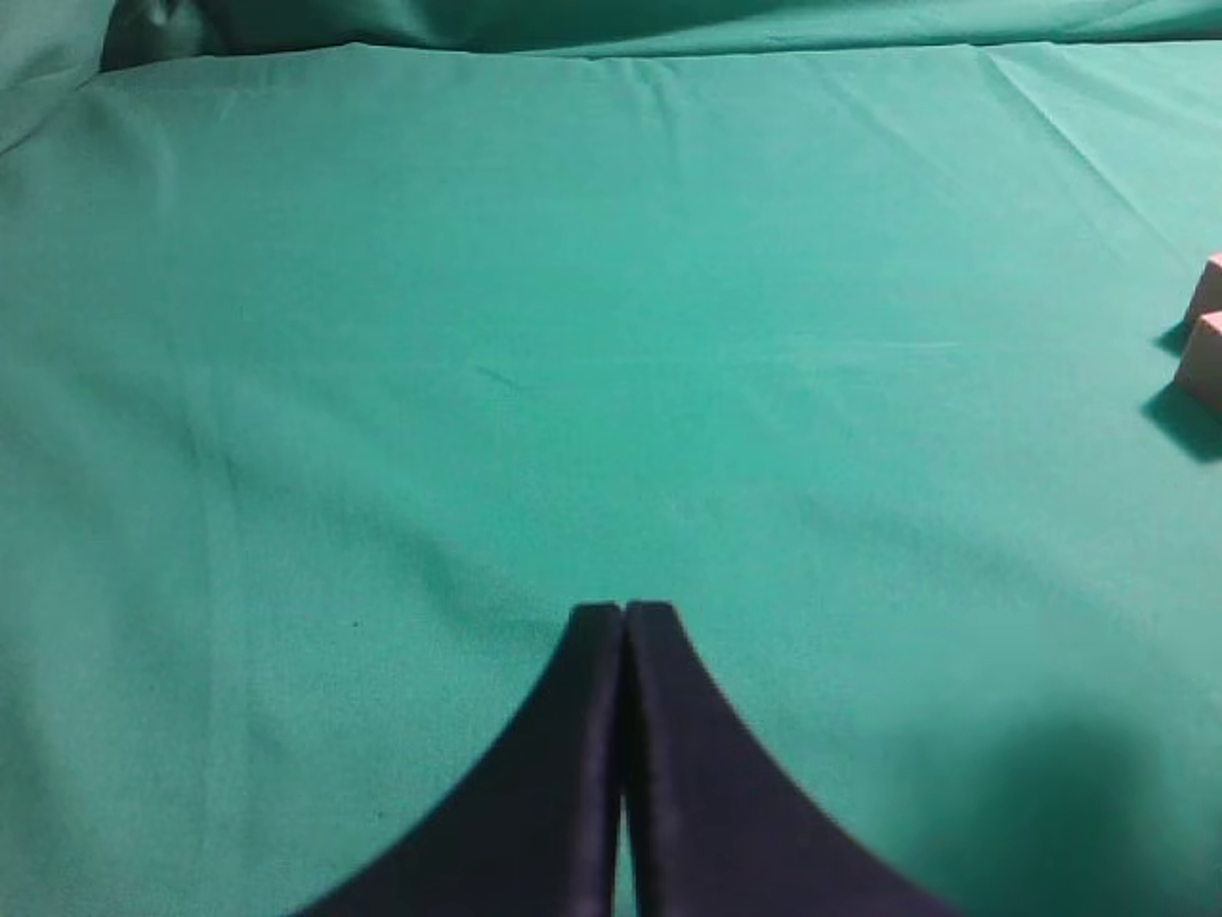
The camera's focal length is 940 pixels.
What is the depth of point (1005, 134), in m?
0.525
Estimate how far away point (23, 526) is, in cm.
32.7
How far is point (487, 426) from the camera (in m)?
0.357
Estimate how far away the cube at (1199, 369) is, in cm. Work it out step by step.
True size: about 3.1 cm
Edges: (1199, 318), (1199, 400)
Size in the image = 400 - 318 = 82 px
Depth = focal length * true size / size in the image = 940 * 3.1 / 82 = 35.5 cm
